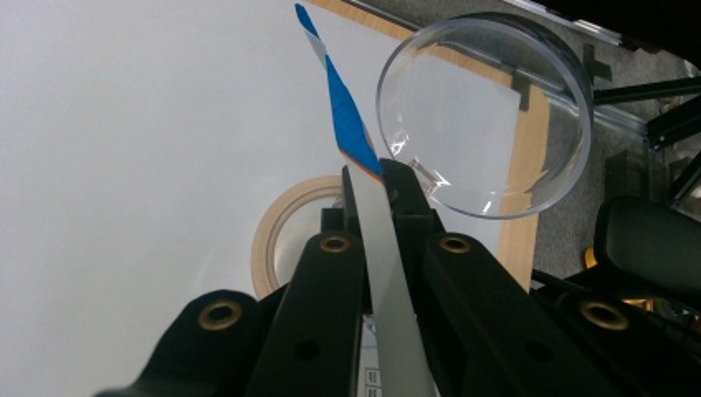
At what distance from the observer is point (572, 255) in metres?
1.076

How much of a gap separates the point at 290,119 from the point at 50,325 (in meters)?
0.201

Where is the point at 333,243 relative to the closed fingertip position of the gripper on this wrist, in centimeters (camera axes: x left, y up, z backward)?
(1.4, -0.8, 2.9)

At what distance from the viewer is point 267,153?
0.270 metres

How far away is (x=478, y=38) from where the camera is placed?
112 mm

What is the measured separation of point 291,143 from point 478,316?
23.7 cm

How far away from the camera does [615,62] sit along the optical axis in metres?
1.403

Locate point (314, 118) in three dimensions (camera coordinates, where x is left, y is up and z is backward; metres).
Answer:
(0.029, 0.064, -0.288)

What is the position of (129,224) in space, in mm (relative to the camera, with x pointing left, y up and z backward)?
(145, -17, -234)

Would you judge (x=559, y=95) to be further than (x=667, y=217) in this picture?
No

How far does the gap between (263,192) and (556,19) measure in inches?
63.00

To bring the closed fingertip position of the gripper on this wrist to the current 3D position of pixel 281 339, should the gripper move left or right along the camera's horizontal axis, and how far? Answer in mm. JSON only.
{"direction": "left", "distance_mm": 20}

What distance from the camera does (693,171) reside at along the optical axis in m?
1.126

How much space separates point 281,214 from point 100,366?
15.2cm

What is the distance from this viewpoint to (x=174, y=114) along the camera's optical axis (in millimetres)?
264

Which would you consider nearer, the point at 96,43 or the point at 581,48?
the point at 96,43

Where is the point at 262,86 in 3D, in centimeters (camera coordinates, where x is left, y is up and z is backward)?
(7.1, 9.0, -28.7)

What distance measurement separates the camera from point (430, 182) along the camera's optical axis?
0.162 m

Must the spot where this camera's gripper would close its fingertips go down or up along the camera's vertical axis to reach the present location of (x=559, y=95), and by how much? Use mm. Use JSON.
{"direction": "up", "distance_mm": 34}

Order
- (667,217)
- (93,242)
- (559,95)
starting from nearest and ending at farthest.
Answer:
(559,95), (93,242), (667,217)

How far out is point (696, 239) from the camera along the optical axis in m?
0.372

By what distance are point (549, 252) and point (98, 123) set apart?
1138 millimetres

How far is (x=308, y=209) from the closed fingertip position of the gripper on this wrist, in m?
0.065

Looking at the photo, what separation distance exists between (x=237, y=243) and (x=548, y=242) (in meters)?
1.067

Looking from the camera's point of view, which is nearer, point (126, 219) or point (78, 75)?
point (126, 219)

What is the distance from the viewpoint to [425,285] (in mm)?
75

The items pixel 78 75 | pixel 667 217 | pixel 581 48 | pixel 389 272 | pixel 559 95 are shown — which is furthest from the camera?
pixel 581 48
